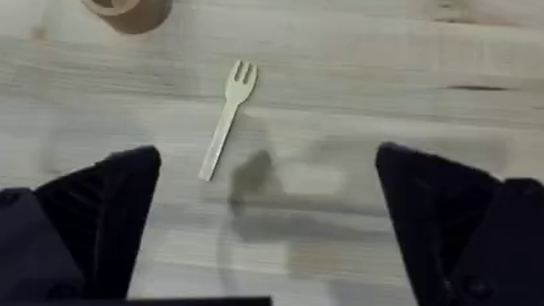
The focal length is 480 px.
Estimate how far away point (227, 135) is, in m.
0.432
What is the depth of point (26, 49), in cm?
44.8
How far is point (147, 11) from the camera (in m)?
0.411
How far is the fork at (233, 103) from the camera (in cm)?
43.0
